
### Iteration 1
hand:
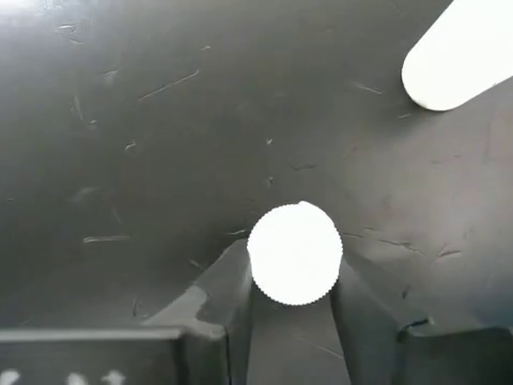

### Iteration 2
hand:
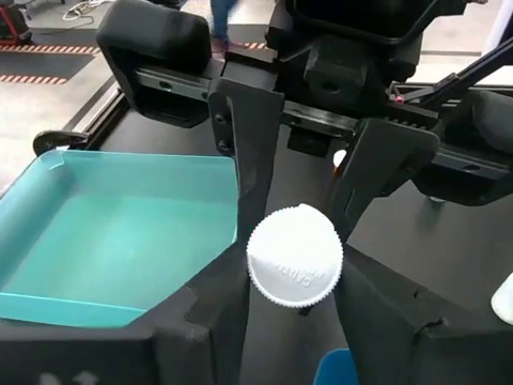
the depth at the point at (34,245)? About 390 mm
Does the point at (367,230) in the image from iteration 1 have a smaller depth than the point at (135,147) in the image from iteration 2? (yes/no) Yes
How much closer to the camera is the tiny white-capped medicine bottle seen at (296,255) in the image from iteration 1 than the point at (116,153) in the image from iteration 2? 301 mm
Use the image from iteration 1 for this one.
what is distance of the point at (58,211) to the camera About 169 mm
